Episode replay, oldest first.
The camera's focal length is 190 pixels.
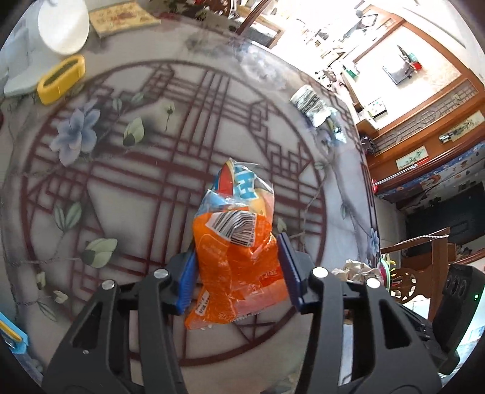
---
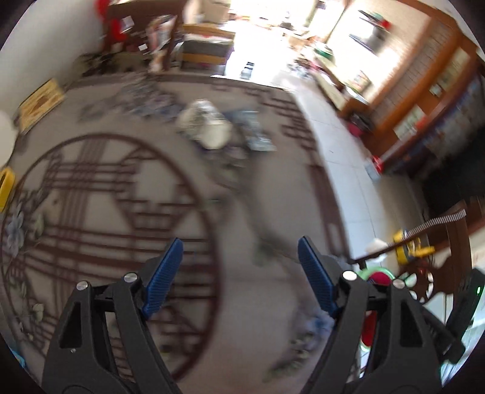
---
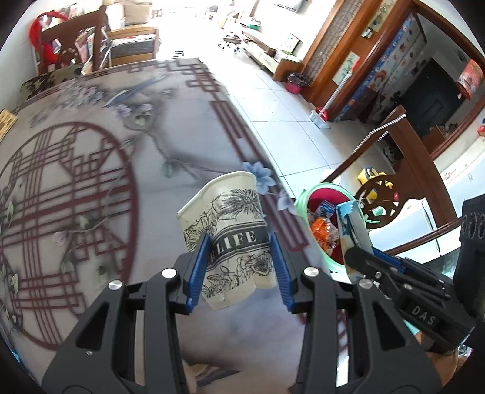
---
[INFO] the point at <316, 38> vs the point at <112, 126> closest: the point at <112, 126>
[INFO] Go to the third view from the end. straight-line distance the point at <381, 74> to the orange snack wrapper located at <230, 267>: 378.2 cm
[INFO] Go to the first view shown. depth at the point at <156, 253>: 15.8 cm
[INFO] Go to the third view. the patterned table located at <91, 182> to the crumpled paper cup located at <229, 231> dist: 25.7 cm
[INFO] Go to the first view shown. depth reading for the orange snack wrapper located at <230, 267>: 10.7 cm
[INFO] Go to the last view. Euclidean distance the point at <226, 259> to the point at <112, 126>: 34.0 cm
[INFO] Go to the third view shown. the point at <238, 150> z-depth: 33.8 cm
